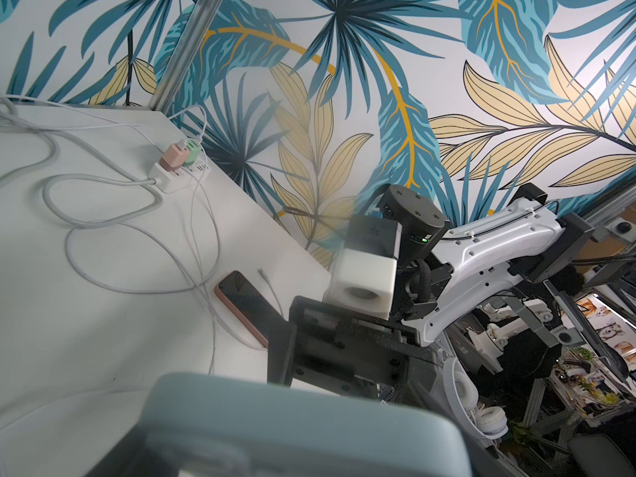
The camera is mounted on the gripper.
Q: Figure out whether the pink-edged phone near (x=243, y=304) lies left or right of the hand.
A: left
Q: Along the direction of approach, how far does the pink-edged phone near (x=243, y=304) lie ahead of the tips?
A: approximately 0.308 m
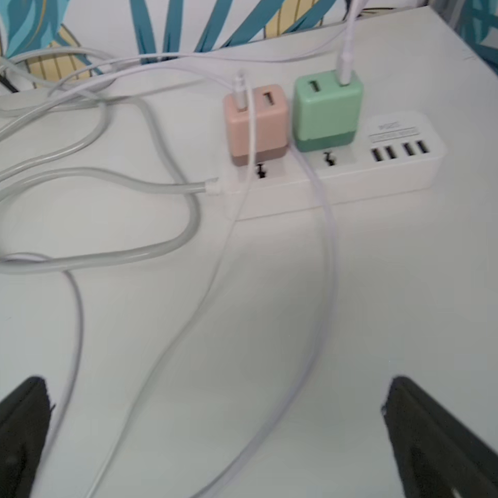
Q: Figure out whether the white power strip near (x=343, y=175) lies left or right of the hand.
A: right
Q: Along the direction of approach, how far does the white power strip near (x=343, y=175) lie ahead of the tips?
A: approximately 0.163 m
